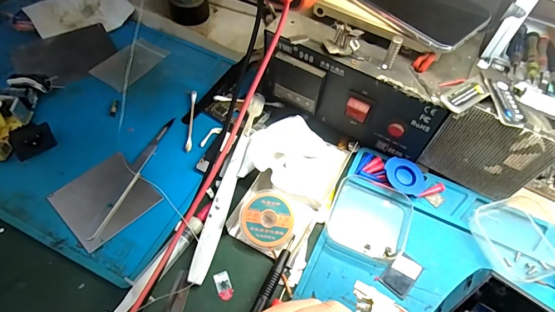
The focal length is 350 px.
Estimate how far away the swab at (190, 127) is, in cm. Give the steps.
Opposite edges: (194, 90), (188, 152)
True size parallel to the image plane ≈ 5.9 cm
Size in pixels = √((194 − 188)² + (152 − 90)²) = 62 px
Depth = focal length × true size ÷ size in pixels = 350 × 5.9 ÷ 62 = 33.3 cm
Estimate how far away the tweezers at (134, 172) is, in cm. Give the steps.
Opposite edges: (164, 125), (94, 239)
True size parallel to the image plane ≈ 11.5 cm
Size in pixels = √((164 − 94)² + (239 − 125)²) = 134 px
Depth = focal length × true size ÷ size in pixels = 350 × 11.5 ÷ 134 = 30.0 cm
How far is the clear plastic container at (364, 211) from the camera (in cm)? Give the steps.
Opposite edges: (332, 203), (408, 232)
True size parallel to the image plane ≈ 6.8 cm
Size in pixels = √((408 − 332)² + (232 − 203)²) = 81 px
Depth = focal length × true size ÷ size in pixels = 350 × 6.8 ÷ 81 = 29.4 cm
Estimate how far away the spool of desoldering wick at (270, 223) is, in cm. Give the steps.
Opposite edges: (268, 190), (268, 249)
True size parallel to the image plane ≈ 4.7 cm
Size in pixels = 249 − 190 = 59 px
Depth = focal length × true size ÷ size in pixels = 350 × 4.7 ÷ 59 = 27.9 cm
